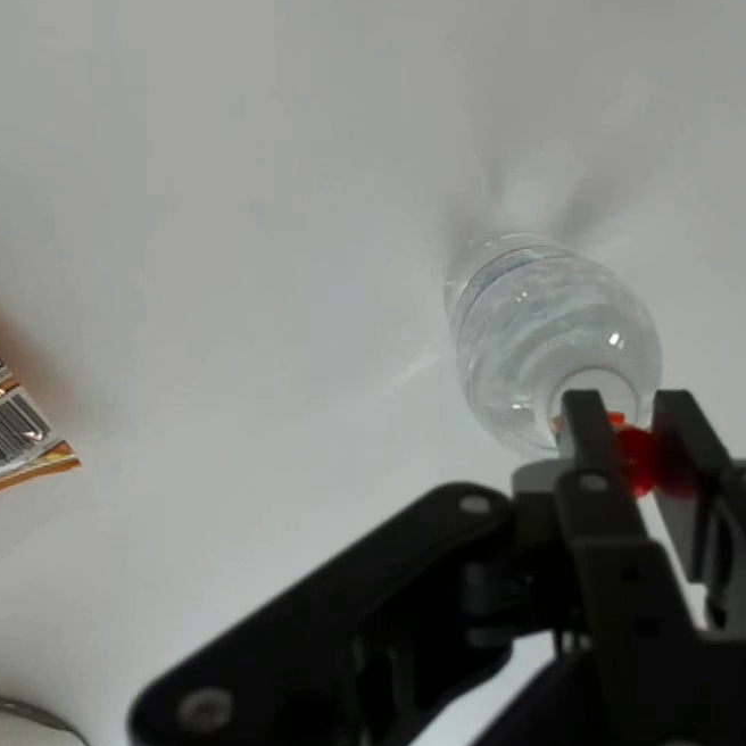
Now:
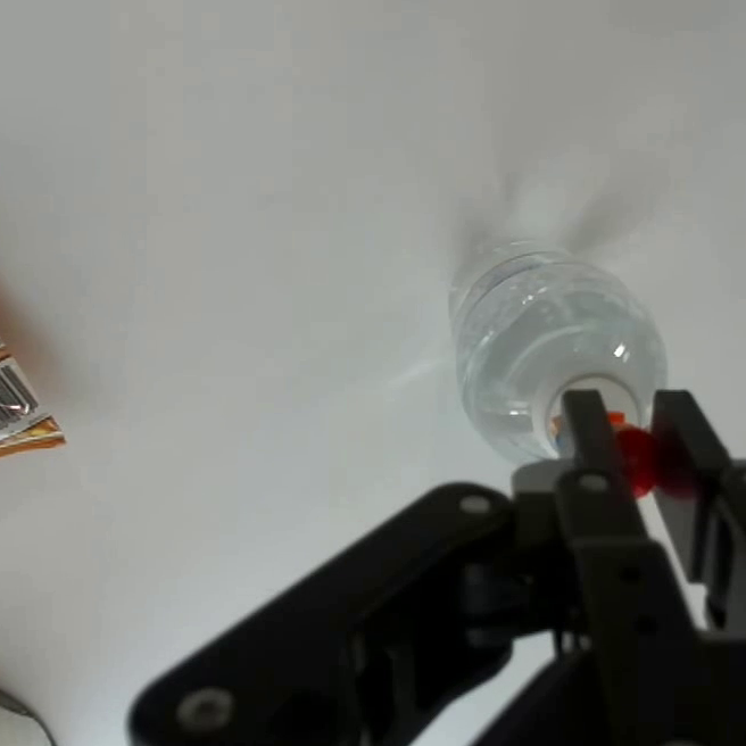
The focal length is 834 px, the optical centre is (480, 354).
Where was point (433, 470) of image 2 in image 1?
[438, 466]
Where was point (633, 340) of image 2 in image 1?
[629, 334]
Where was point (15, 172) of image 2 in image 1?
[7, 204]
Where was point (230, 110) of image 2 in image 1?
[213, 127]
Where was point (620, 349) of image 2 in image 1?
[615, 337]
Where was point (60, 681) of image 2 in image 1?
[95, 695]
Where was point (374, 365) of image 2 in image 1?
[375, 365]
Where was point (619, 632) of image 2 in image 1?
on the gripper
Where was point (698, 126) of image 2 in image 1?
[675, 107]
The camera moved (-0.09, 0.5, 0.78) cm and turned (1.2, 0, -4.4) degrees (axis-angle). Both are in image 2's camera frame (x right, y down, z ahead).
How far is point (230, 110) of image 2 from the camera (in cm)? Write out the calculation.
Match in image 1: (213, 127)
Lens distortion: small
Corrected for the turn = (213, 127) rotated by (-1.2, 0, 4.4) degrees = (232, 126)
Shift in y = 126 − 110 = 16 px
Pixels from centre = 126 − 354 = -228 px
Depth = (focal length × move down − pixels from centre × move ahead) ÷ shift = (834 × 0.5 − (-228) × 0.78) ÷ 16 = (417 − (-177.84)) ÷ 16 = 594.84 ÷ 16 = 37.2 cm
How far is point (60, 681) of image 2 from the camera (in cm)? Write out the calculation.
Match in image 1: (95, 695)
Lens distortion: small
Corrected for the turn = (95, 695) rotated by (-1.2, 0, 4.4) degrees = (66, 685)
Shift in x = 66 − 60 = 6 px, too small to triangulate
Depth ≈ 43.0 cm
